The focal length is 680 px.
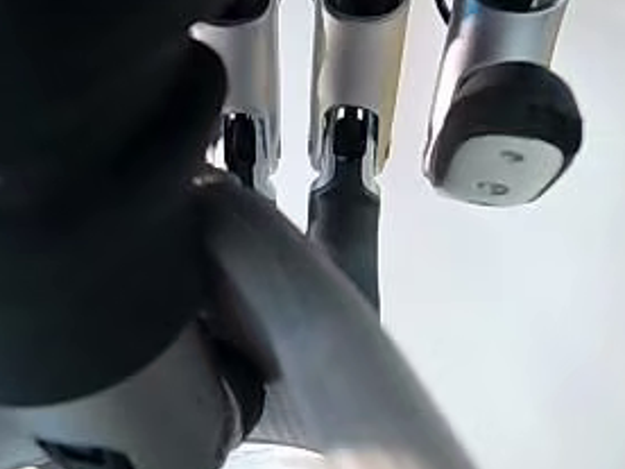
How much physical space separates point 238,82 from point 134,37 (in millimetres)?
83

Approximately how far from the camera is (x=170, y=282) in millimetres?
71

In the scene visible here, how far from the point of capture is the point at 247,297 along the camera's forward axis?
8.4 centimetres

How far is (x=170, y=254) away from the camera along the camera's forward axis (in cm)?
6.9

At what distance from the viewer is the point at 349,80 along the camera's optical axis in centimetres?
14.3

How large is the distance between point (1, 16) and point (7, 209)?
0.02 metres

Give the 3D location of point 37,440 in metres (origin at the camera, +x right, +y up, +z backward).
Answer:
(-0.031, -0.023, -0.078)

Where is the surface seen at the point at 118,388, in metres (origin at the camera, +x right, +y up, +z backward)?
(-0.021, -0.016, -0.073)

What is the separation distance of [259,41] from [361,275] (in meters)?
0.05

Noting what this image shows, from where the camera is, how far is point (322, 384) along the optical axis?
0.08 m

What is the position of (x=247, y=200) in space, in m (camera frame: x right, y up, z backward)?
(-0.008, 0.004, -0.090)

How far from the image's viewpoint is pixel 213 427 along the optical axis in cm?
8.6

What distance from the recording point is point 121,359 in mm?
71

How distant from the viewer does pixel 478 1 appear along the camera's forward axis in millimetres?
115

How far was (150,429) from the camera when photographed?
0.08 m
